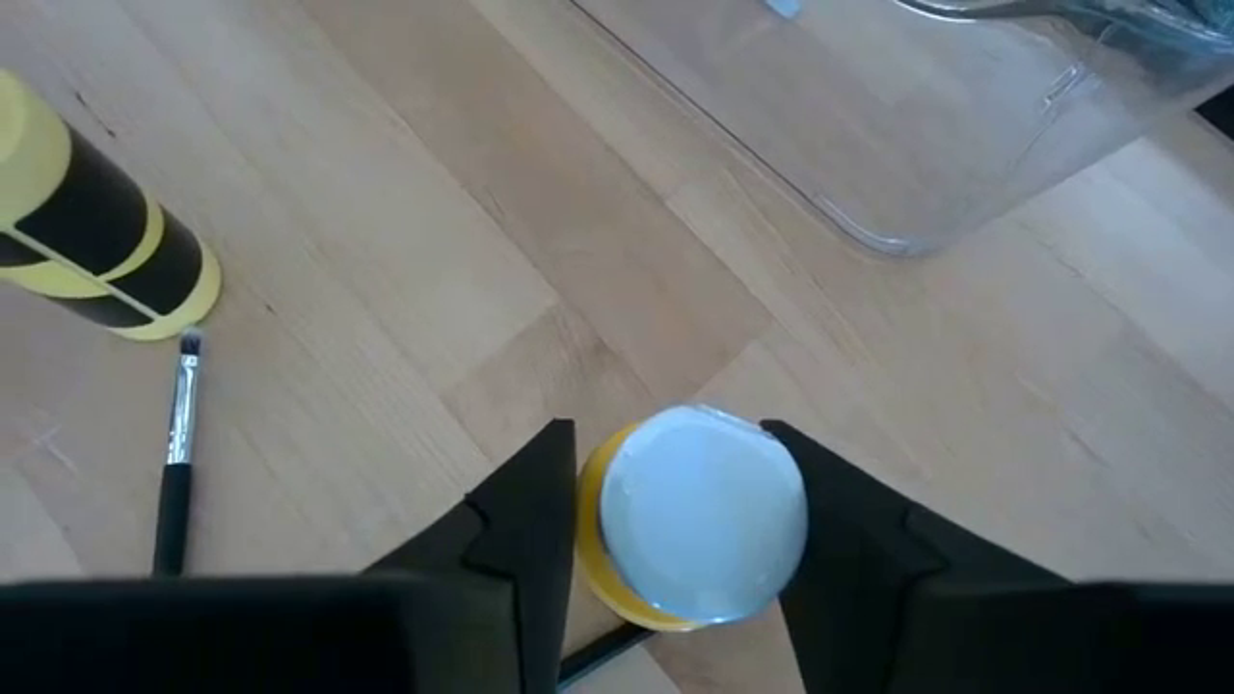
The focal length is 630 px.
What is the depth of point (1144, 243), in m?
0.219
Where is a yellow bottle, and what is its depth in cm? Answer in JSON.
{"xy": [698, 521], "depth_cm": 7.6}
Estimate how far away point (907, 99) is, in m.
0.229
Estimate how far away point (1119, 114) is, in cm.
23.7
